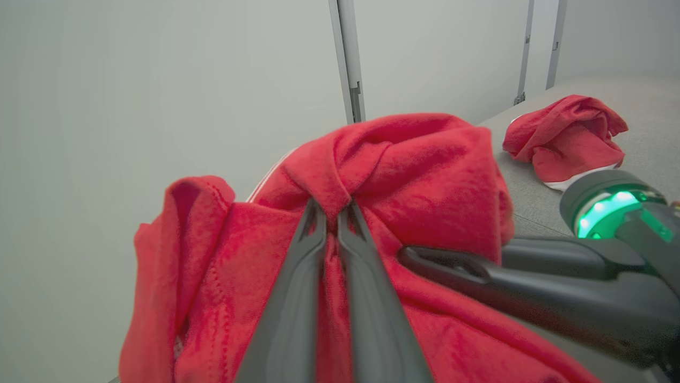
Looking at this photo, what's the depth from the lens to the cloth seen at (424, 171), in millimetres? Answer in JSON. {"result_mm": 100}
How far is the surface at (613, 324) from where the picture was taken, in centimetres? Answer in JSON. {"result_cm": 7.3}
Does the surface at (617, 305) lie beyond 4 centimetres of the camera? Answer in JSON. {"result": true}
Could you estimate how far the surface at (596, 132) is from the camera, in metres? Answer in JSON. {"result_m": 0.370}
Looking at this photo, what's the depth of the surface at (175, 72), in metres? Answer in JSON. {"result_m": 0.469}
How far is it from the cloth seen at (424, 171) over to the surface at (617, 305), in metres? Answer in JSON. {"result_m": 0.069}
